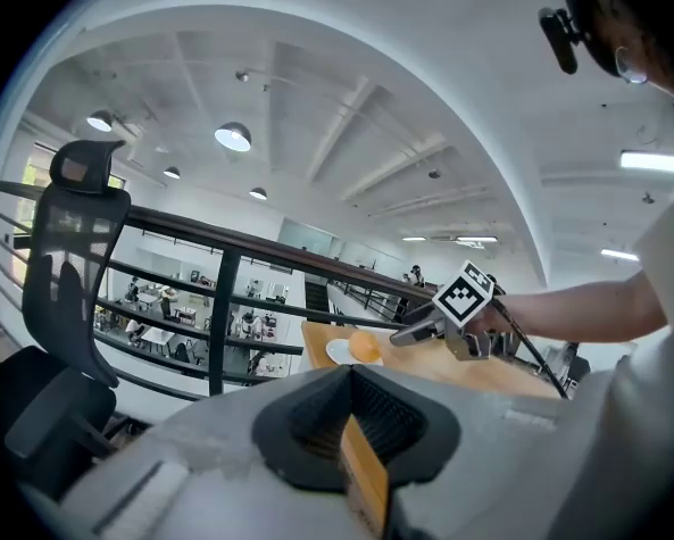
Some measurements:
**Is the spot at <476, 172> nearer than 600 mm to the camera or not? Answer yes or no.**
No.

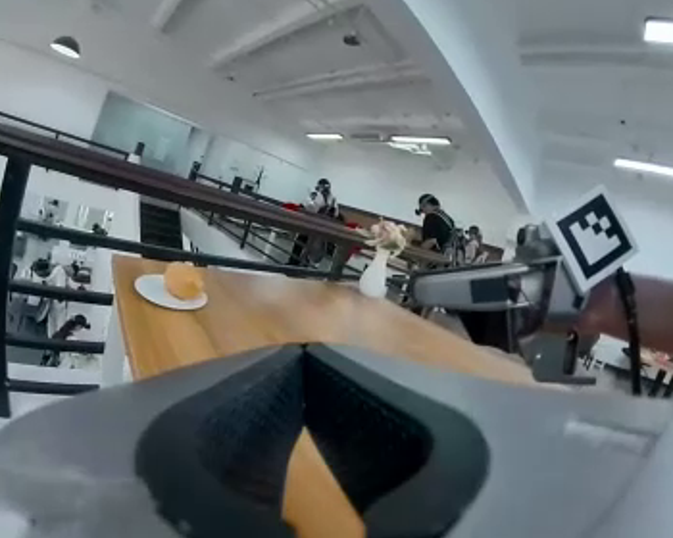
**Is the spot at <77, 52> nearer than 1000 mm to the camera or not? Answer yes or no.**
No.

